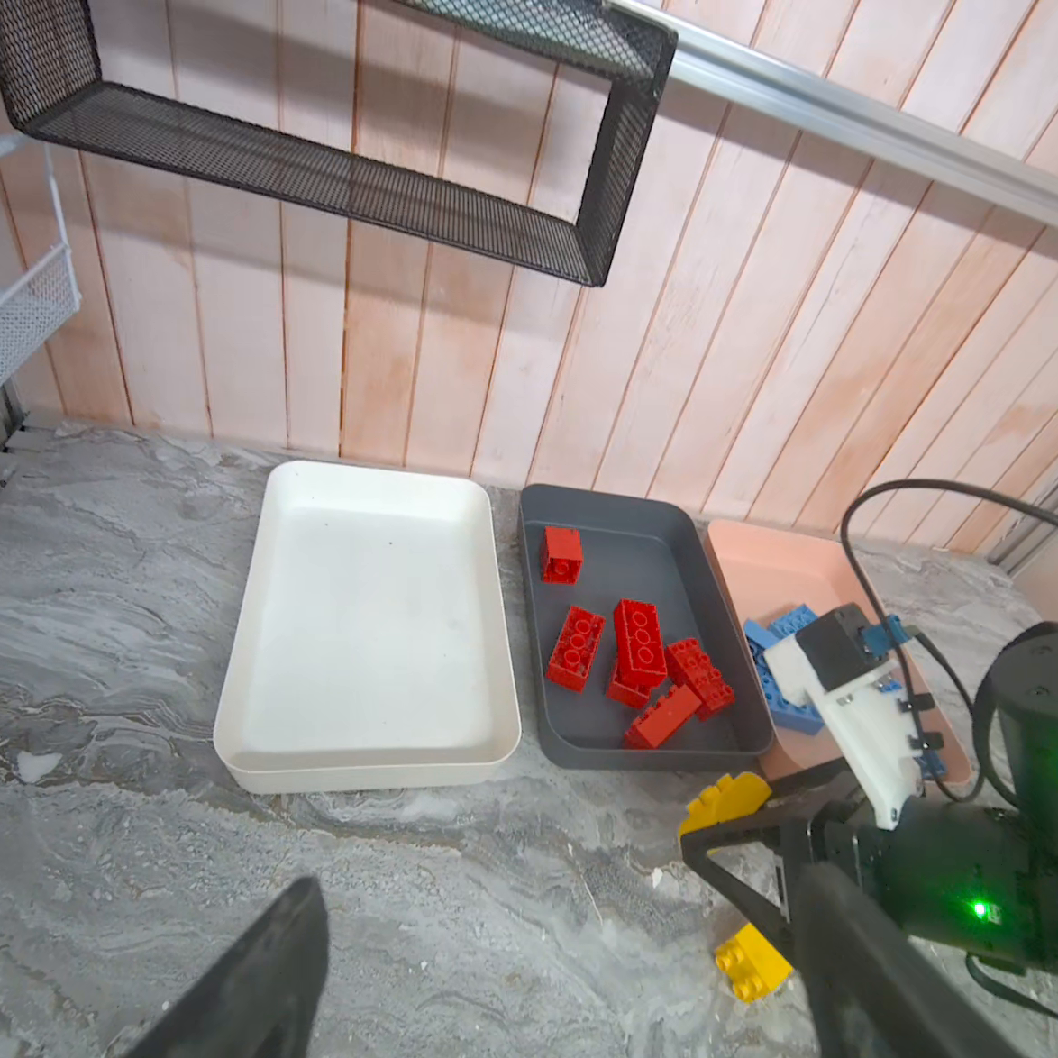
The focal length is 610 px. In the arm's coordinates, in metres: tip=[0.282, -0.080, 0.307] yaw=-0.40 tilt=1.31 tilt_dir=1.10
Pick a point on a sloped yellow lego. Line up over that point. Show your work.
Sloped yellow lego: pixel (752, 962)
Where the gripper would land: below the image
Error right in the image ≈ 0.192 m
Error up in the image ≈ 0.079 m
Image right, in the arm's axes = (cos(yaw), sin(yaw)) = (cos(-0.40), sin(-0.40)) = (0.921, -0.389)
Image up, in the arm's axes = (-sin(yaw), cos(yaw)) = (0.389, 0.921)
Move = error right × image right + error up × image up = 0.192 × (0.921, -0.389) + 0.079 × (0.389, 0.921) = (0.208, -0.002) m
New position = tip + move = (0.282, -0.080) + (0.208, -0.002) = (0.490, -0.082) m
Length of the move = √(0.208² + (-0.002)²) = 0.208 m
Lined up to begin with (within 0.02 m)? 0.208 ≥ 0.02, so no
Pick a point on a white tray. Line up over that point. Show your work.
White tray: pixel (367, 696)
Where the gripper would land: below the image
Error right in the image ≈ -0.063 m
Error up in the image ≈ 0.229 m
Image right, in the arm's axes = (cos(yaw), sin(yaw)) = (cos(-0.40), sin(-0.40)) = (0.921, -0.389)
Image up, in the arm's axes = (-sin(yaw), cos(yaw)) = (0.389, 0.921)
Move = error right × image right + error up × image up = -0.063 × (0.921, -0.389) + 0.229 × (0.389, 0.921) = (0.031, 0.235) m
New position = tip + move = (0.282, -0.080) + (0.031, 0.235) = (0.313, 0.155) m
Length of the move = √(0.031² + 0.235²) = 0.237 m
Lined up to begin with (within 0.02 m)? 0.237 ≥ 0.02, so no
